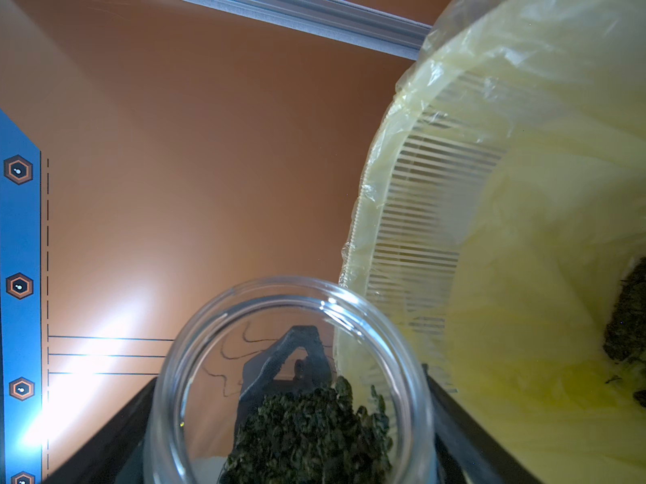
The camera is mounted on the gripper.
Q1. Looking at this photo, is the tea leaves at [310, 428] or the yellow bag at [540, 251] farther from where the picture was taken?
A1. yellow bag

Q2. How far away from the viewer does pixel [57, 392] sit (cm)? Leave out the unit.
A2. 48.7

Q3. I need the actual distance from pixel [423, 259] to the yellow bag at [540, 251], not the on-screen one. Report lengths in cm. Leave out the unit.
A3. 10.7

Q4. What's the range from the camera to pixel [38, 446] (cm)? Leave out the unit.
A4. 49.1

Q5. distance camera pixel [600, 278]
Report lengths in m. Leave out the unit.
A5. 0.296

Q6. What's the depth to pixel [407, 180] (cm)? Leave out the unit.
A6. 22.5

